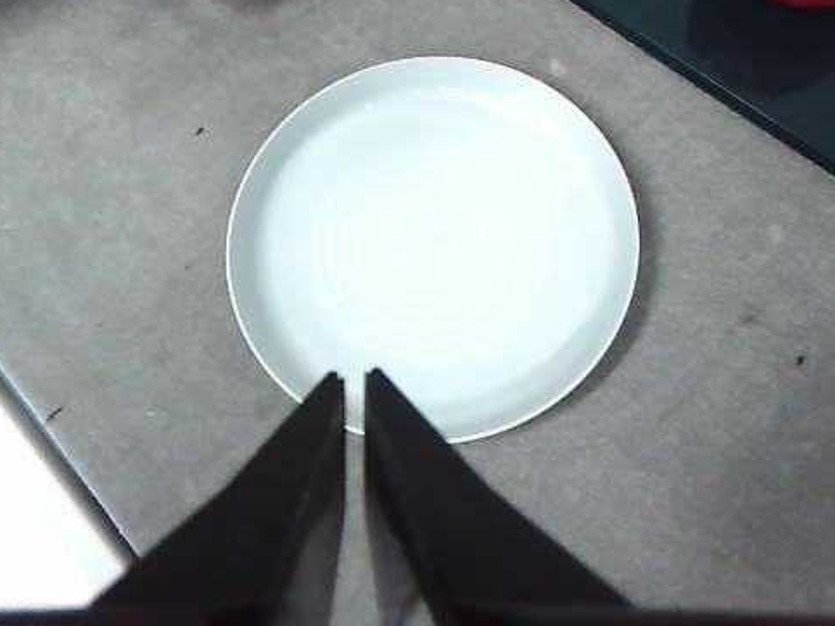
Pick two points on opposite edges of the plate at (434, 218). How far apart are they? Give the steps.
Actual size ≈ 18.5 cm
Opposite edges: (229, 228), (636, 265)
Apparent size = √((636 - 229)² + (265 - 228)²) = 409 px
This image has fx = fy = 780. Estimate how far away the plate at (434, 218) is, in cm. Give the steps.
Depth = focal length × actual size / apparent size = 780 × 18.5 / 409 = 35.3 cm
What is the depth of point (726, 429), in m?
0.313
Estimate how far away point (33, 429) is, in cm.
37.3
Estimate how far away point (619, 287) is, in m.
0.331
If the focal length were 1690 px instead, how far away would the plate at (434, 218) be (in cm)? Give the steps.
Depth = focal length × actual size / apparent size = 1690 × 18.5 / 409 = 76.4 cm
